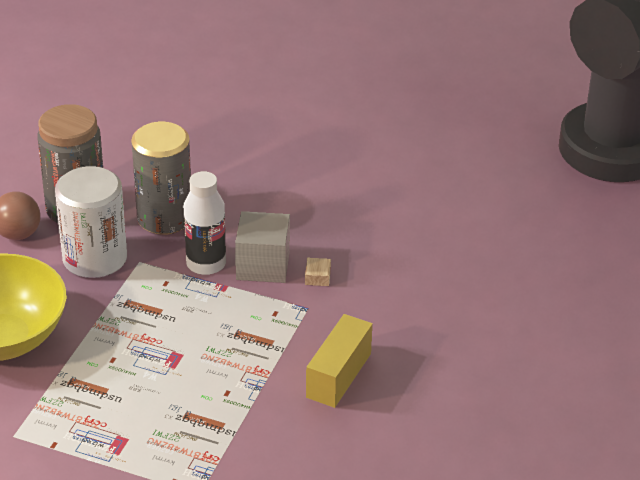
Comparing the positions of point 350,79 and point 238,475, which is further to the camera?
point 350,79

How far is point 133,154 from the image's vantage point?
1.924 metres

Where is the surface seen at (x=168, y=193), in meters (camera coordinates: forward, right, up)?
(1.936, -0.174, 0.054)

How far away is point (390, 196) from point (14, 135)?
485 mm

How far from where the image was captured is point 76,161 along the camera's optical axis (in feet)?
6.302

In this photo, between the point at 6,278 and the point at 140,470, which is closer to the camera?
the point at 140,470

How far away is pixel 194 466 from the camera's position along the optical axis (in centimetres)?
170.0

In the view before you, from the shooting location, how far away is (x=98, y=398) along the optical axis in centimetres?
177.1

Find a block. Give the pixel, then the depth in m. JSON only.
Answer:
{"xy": [338, 360], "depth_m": 1.757}

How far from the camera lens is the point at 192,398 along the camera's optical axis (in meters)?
1.774

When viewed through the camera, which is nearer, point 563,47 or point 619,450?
point 619,450

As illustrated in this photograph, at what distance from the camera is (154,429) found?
1.738m

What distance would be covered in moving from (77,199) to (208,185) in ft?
0.475

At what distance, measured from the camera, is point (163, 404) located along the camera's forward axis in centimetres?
176.6

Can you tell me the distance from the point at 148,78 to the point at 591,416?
0.797 metres

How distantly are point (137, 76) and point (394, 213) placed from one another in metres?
0.435

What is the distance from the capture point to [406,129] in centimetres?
214.7

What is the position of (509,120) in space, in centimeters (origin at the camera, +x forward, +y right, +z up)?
(216.6, 24.4, 15.4)
